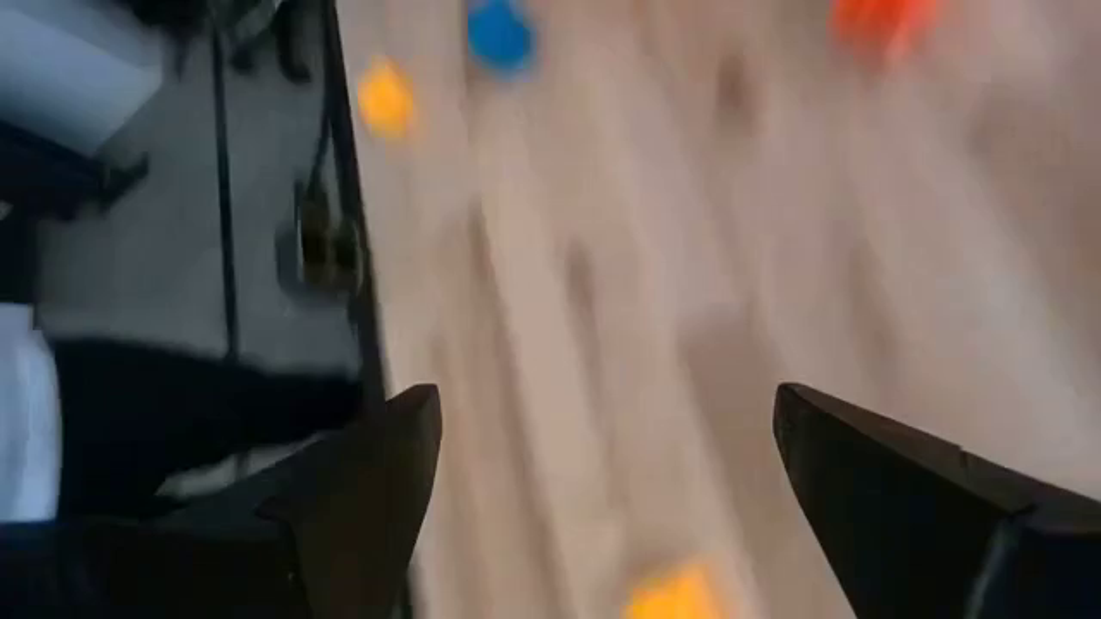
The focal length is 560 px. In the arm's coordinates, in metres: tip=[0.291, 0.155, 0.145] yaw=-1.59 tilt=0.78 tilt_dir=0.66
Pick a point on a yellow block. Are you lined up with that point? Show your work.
Yellow block: pixel (675, 595)
Where the gripper would land if lowered straight down: (777, 420)
Gap right in the picture ≈ -0.048 m
Gap up in the picture ≈ -0.075 m
Picture right, in the arm's axes = (cos(yaw), sin(yaw)) = (cos(-1.59), sin(-1.59)) = (-0.019, -1.000)
Picture up, in the arm's axes = (-sin(yaw), cos(yaw)) = (1.000, -0.019)
Move = gap right · picture right + gap up · picture up = -0.048 · (-0.019, -1.000) + (-0.075) · (1.000, -0.019) = (-0.074, 0.049) m
Target = tip + move = (0.291, 0.155) + (-0.074, 0.049) = (0.217, 0.204) m
Length of the move = √((-0.074)² + 0.049²) = 0.089 m
Lined up (within 0.02 m)? 0.089 ≥ 0.02, so no
